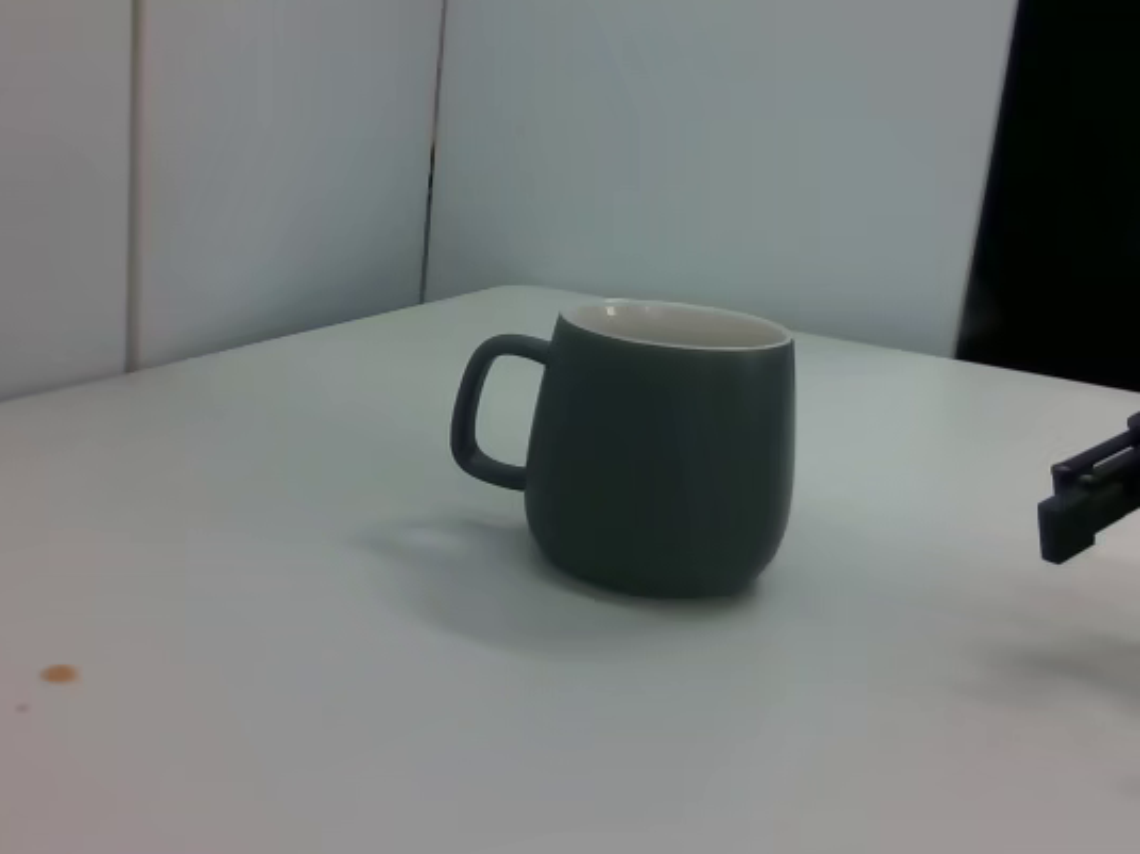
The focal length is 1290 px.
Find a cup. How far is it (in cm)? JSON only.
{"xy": [655, 480], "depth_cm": 42.5}
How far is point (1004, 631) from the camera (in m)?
0.427
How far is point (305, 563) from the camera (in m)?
0.447
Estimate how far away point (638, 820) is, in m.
0.308
